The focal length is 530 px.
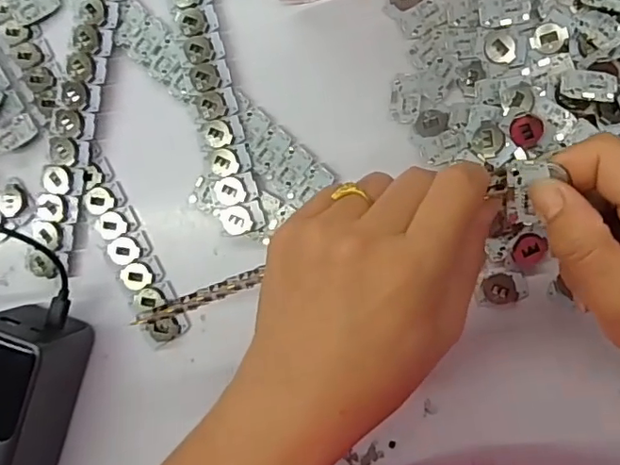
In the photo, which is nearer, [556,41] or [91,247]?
[556,41]

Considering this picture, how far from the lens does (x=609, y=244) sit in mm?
196

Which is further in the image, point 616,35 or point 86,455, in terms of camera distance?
point 86,455

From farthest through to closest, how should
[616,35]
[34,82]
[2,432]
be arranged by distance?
[34,82]
[2,432]
[616,35]

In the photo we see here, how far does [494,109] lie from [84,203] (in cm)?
26.4

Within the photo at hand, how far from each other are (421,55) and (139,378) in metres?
0.271

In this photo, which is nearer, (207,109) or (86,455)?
(207,109)

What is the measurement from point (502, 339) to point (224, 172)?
0.644ft

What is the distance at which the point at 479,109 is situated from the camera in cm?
28.9

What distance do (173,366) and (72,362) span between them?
6.1 centimetres

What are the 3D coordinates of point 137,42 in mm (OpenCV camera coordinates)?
(-108, -123, 346)

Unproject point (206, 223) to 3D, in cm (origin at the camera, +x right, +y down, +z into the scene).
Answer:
(-6.3, -0.8, 35.2)

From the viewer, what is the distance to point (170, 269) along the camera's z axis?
360 millimetres

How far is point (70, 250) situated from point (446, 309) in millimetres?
261

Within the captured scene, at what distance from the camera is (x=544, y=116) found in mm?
276

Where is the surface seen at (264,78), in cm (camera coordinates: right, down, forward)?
(-2.7, -9.9, 33.5)

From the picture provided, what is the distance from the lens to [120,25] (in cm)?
34.7

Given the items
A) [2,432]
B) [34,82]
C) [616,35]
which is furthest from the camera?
[34,82]

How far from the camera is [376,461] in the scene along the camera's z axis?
1.096ft

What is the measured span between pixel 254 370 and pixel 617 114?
0.747ft

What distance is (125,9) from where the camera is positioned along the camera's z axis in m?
0.347

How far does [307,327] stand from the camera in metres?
0.207

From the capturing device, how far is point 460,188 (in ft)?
0.646
